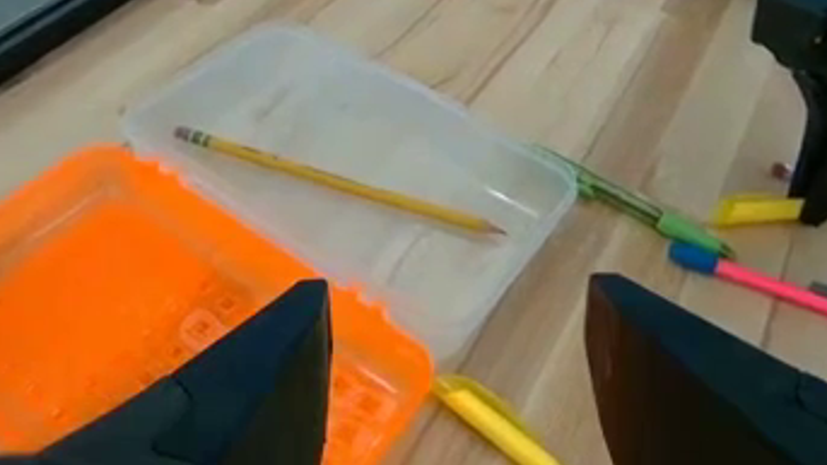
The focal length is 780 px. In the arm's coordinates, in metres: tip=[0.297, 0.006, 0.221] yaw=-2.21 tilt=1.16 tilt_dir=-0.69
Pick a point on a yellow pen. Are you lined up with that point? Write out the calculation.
Yellow pen: at (468, 398)
Going straight down, the gripper lands: below the picture
Error right in the picture ≈ 0.048 m
Error up in the picture ≈ 0.117 m
Picture right, in the arm's axes = (cos(yaw), sin(yaw)) = (cos(-2.21), sin(-2.21)) = (-0.597, -0.803)
Picture up, in the arm's axes = (-sin(yaw), cos(yaw)) = (0.803, -0.597)
Move = error right × picture right + error up × picture up = 0.048 × (-0.597, -0.803) + 0.117 × (0.803, -0.597) = (0.065, -0.108) m
New position = tip + move = (0.297, 0.006) + (0.065, -0.108) = (0.362, -0.102) m
Length of the move = √(0.065² + (-0.108)²) = 0.126 m
Lined up (within 0.02 m)? 0.126 ≥ 0.02, so no
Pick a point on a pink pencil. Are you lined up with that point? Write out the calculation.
Pink pencil: at (698, 259)
Going straight down, the gripper lands: below the picture
Error right in the picture ≈ 0.175 m
Error up in the picture ≈ 0.204 m
Picture right, in the arm's axes = (cos(yaw), sin(yaw)) = (cos(-2.21), sin(-2.21)) = (-0.597, -0.803)
Picture up, in the arm's axes = (-sin(yaw), cos(yaw)) = (0.803, -0.597)
Move = error right × picture right + error up × picture up = 0.175 × (-0.597, -0.803) + 0.204 × (0.803, -0.597) = (0.059, -0.262) m
New position = tip + move = (0.297, 0.006) + (0.059, -0.262) = (0.356, -0.256) m
Length of the move = √(0.059² + (-0.262)²) = 0.269 m
Lined up (within 0.02 m)? 0.269 ≥ 0.02, so no
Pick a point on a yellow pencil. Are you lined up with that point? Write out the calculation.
Yellow pencil: at (333, 181)
Going straight down, the gripper lands: below the picture
Error right in the picture ≈ -0.019 m
Error up in the picture ≈ 0.244 m
Picture right, in the arm's axes = (cos(yaw), sin(yaw)) = (cos(-2.21), sin(-2.21)) = (-0.597, -0.803)
Picture up, in the arm's axes = (-sin(yaw), cos(yaw)) = (0.803, -0.597)
Move = error right × picture right + error up × picture up = -0.019 × (-0.597, -0.803) + 0.244 × (0.803, -0.597) = (0.207, -0.130) m
New position = tip + move = (0.297, 0.006) + (0.207, -0.130) = (0.504, -0.124) m
Length of the move = √(0.207² + (-0.130)²) = 0.244 m
Lined up (within 0.02 m)? 0.244 ≥ 0.02, so no
